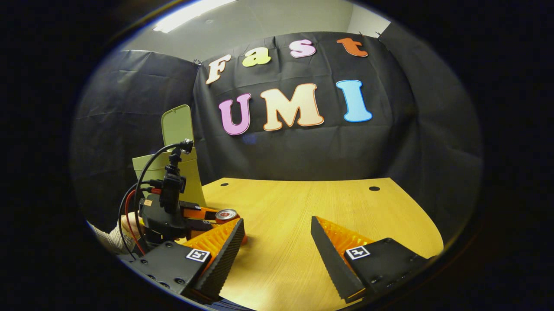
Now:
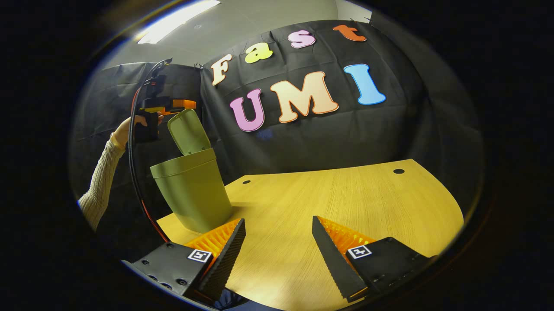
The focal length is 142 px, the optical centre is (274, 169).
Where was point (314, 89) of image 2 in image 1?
[302, 100]
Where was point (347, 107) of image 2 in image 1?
[332, 122]
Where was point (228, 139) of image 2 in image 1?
[212, 140]
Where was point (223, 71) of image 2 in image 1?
[219, 71]
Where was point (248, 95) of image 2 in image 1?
[238, 98]
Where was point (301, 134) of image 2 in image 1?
[283, 144]
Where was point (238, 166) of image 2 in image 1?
[217, 168]
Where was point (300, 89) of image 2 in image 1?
[289, 99]
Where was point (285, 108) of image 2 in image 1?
[271, 116]
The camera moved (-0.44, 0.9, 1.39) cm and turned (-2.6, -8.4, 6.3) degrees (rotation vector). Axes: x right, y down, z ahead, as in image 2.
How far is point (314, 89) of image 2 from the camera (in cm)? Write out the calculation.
In image 1: (302, 100)
Lens distortion: too large to triangulate
Depth ≈ 63.1 cm
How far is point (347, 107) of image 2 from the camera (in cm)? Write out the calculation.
In image 1: (332, 122)
Lens distortion: too large to triangulate
Depth ≈ 58.8 cm
